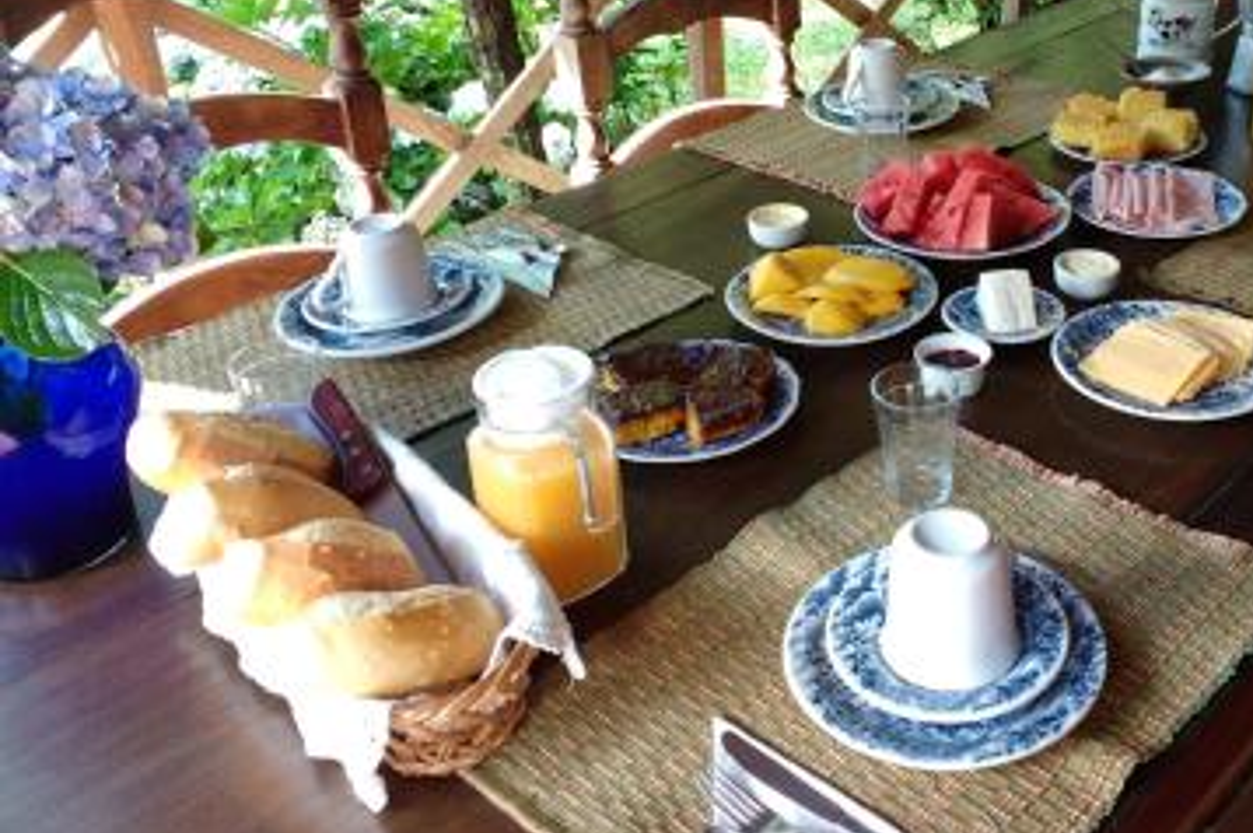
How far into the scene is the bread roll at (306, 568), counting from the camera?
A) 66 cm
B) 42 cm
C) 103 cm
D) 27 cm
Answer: C
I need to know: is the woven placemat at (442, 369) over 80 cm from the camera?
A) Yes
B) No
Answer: A
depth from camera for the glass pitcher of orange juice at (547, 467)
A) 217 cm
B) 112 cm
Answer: B
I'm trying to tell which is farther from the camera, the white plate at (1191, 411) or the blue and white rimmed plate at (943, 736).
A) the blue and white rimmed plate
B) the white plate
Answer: B
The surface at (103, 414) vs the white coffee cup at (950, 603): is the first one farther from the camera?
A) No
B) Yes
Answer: B
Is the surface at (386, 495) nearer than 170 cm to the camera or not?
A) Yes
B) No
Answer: A
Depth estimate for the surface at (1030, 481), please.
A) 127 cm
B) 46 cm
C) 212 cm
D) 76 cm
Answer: A
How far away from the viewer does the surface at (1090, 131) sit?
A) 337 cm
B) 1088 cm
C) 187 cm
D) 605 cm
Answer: C
